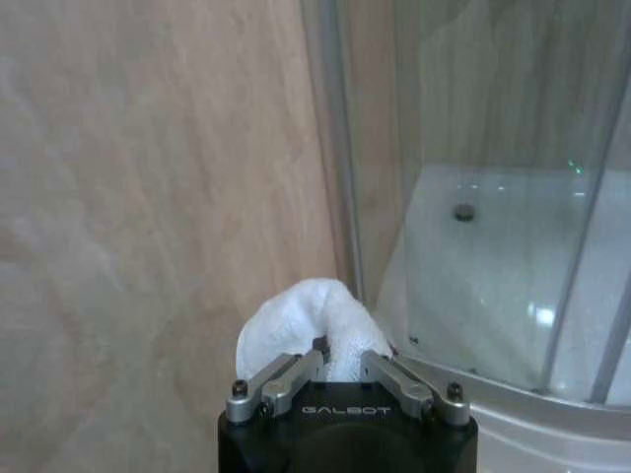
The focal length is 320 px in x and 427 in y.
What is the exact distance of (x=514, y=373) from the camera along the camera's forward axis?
24.86 inches

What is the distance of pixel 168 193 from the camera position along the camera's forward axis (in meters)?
0.30

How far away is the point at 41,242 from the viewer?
0.723ft

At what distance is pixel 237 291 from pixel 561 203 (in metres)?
0.47

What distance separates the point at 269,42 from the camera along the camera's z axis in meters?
0.42

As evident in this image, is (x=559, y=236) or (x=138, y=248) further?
(x=559, y=236)

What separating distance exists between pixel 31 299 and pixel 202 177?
162 millimetres

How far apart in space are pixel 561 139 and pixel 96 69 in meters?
0.53

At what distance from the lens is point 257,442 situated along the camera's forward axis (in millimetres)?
112

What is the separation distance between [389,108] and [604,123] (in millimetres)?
278

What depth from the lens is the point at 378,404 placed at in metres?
0.13

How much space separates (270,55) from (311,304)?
0.31 metres

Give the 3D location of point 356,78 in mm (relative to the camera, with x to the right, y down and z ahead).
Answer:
(61, -198, 527)

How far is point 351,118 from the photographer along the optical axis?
0.56 m

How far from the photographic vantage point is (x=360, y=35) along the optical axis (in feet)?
1.63

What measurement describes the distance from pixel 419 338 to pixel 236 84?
558 millimetres

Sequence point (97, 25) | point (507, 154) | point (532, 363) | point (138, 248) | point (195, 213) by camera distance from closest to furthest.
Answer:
1. point (97, 25)
2. point (138, 248)
3. point (195, 213)
4. point (507, 154)
5. point (532, 363)

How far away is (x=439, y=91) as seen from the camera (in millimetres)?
478

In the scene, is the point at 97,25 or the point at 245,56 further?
the point at 245,56

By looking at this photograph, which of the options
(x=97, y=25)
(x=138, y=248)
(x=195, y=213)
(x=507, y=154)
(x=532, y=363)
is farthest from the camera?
(x=532, y=363)

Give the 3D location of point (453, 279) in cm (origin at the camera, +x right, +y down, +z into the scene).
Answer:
(25.4, 5.8, 60.7)

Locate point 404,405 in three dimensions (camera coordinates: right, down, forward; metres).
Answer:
(0.033, 0.049, 0.125)

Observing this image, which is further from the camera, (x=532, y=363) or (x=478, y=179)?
(x=532, y=363)
